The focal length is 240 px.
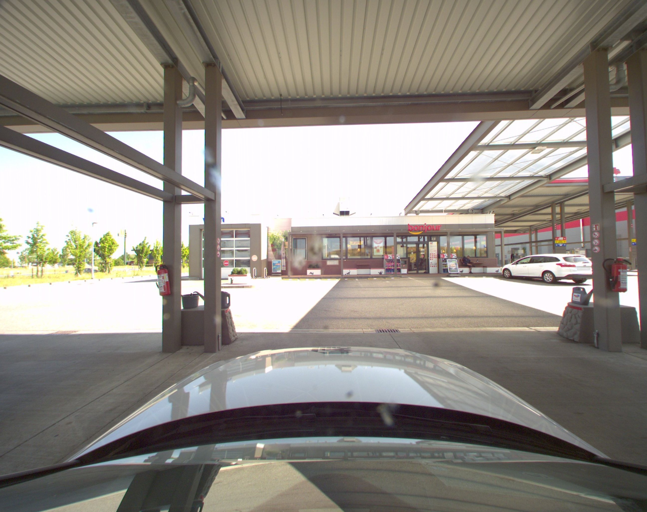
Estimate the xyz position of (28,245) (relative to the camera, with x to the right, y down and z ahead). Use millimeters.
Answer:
(-29536, -914, 23875)

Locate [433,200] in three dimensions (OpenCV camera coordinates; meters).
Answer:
(6.78, -3.46, 15.62)

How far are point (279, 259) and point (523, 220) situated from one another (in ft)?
90.2

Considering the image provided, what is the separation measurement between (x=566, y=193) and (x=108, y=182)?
27.2 metres

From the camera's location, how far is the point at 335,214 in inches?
856

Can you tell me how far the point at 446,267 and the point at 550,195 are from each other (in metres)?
10.5

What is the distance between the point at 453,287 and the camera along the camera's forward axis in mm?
11346

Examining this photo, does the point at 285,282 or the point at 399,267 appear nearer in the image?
the point at 285,282

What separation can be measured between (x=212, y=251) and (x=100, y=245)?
3554cm

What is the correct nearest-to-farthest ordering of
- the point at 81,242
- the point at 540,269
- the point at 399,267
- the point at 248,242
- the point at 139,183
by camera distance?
the point at 139,183 < the point at 540,269 < the point at 399,267 < the point at 248,242 < the point at 81,242

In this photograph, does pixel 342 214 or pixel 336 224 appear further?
pixel 342 214

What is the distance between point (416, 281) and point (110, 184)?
1352 cm

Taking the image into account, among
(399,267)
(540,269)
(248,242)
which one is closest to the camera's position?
(540,269)

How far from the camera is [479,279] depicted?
14.2 m

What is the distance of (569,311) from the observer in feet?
14.2

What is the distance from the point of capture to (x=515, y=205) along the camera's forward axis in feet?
71.9

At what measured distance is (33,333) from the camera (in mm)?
5241

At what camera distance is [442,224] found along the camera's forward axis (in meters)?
18.2

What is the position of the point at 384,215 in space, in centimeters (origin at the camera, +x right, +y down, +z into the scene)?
(426, -289, 1835)

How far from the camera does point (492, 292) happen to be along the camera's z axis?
32.3ft

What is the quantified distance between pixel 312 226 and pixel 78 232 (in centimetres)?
2413

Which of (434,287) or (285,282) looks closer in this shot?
(434,287)

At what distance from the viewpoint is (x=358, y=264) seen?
58.6 ft
